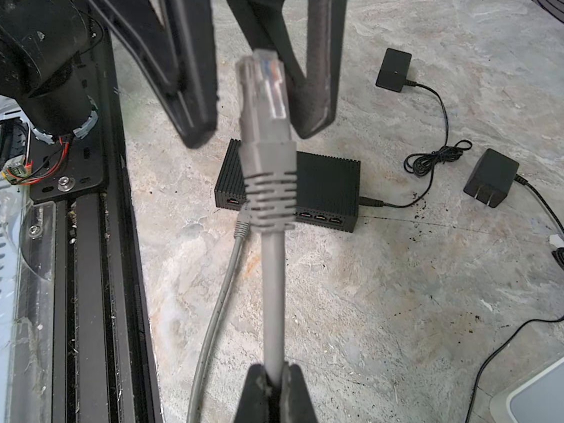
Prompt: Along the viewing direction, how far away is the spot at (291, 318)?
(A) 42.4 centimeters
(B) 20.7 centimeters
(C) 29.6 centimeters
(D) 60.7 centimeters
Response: (C)

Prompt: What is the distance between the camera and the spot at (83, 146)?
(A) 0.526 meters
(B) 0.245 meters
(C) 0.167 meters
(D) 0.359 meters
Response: (D)

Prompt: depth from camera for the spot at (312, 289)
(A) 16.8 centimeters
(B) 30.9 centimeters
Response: (B)

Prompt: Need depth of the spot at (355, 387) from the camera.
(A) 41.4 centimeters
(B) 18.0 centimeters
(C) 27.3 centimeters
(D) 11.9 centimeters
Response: (C)

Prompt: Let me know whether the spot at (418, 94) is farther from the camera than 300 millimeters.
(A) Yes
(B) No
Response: (A)

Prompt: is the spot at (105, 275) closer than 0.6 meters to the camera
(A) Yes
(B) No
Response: (A)

